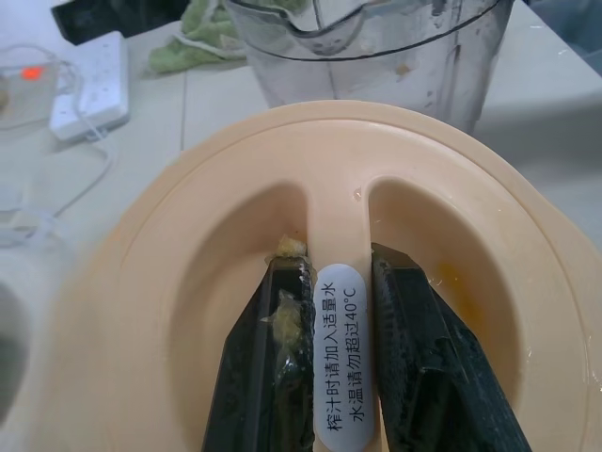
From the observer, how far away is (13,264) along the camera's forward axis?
348mm

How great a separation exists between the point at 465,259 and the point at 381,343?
0.133ft

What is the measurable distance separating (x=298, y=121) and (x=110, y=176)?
0.349 m

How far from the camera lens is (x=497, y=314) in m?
0.090

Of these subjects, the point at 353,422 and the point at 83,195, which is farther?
the point at 83,195

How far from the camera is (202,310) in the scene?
9.7 centimetres

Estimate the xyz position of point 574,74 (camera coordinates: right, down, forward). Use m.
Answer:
(0.245, -0.136, 0.324)

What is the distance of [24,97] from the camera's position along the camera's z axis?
1.719 feet

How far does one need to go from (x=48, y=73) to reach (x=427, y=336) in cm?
66.5

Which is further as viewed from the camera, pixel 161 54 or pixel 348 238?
pixel 161 54

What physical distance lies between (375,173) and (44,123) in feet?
1.752

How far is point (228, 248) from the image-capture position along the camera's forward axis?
4.02 inches

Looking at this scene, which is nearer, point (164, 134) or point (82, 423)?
point (82, 423)

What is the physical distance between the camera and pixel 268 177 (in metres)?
0.101

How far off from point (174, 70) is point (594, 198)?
464 mm

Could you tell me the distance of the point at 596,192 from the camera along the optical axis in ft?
0.848

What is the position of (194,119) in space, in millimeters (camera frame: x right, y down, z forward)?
(-117, -121, 413)

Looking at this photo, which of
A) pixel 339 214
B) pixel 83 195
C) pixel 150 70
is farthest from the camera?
pixel 150 70

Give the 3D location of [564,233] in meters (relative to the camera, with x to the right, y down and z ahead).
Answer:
(0.069, 0.001, 0.095)

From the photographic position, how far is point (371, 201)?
0.102 meters

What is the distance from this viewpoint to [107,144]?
42.5cm

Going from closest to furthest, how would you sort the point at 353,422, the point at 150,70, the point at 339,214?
the point at 353,422 → the point at 339,214 → the point at 150,70

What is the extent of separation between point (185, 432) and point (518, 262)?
8.8 cm
